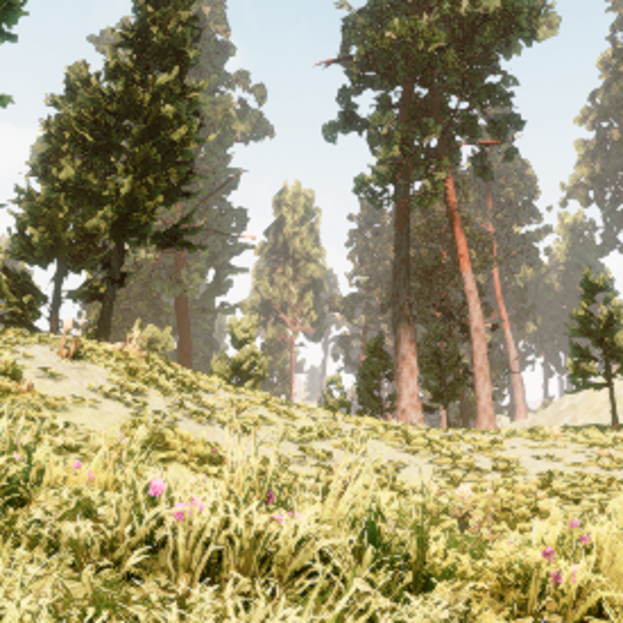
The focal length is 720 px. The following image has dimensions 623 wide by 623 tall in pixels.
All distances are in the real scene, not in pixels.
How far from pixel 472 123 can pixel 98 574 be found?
37.3 meters

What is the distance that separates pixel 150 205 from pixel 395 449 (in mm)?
11190

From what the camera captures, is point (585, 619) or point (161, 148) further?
point (161, 148)

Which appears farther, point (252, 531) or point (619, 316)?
point (619, 316)

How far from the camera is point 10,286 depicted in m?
30.2

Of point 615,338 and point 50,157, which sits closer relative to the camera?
point 615,338

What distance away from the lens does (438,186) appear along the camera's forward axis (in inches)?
1308

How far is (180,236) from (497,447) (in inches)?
523

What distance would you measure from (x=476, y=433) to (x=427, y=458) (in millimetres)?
4649

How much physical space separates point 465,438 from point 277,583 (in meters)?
17.9

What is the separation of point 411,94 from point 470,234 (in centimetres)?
2183

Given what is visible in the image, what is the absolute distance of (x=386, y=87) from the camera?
118 feet

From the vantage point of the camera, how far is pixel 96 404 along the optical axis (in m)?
14.0

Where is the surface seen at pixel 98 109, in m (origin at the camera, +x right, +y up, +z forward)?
(-7.55, 7.34, 25.88)

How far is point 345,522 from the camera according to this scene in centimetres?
274

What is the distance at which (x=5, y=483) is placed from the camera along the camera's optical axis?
3.15 meters

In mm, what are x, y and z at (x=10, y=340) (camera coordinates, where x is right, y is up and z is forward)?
(-5979, -442, 15501)

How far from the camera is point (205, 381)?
1956cm

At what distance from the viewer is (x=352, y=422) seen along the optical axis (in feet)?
66.7

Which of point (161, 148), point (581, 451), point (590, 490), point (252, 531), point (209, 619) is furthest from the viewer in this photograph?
point (161, 148)

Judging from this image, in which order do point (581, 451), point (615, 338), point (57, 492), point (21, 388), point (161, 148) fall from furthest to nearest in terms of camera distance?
point (615, 338)
point (161, 148)
point (581, 451)
point (21, 388)
point (57, 492)

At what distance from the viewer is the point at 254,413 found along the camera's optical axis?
17.8 m

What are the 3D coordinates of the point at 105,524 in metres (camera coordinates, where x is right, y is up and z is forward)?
(-0.68, -0.68, 2.66)
